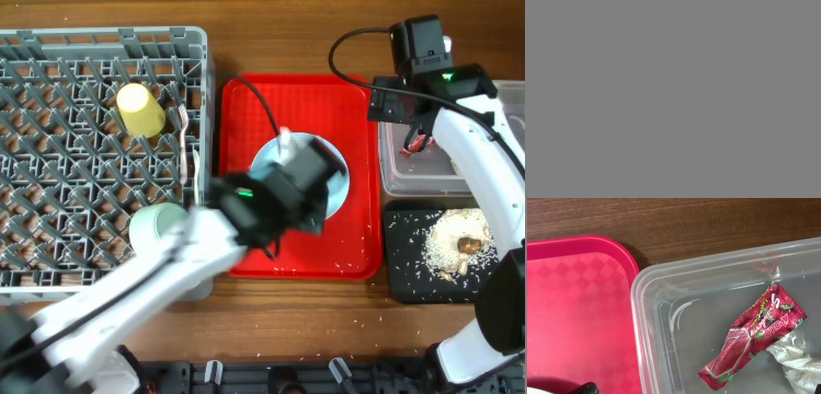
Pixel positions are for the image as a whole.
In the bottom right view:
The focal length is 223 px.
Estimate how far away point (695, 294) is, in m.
0.25
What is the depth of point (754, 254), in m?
0.18
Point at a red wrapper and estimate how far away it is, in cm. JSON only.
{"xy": [752, 336], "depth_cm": 24.2}
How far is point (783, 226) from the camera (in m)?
0.28
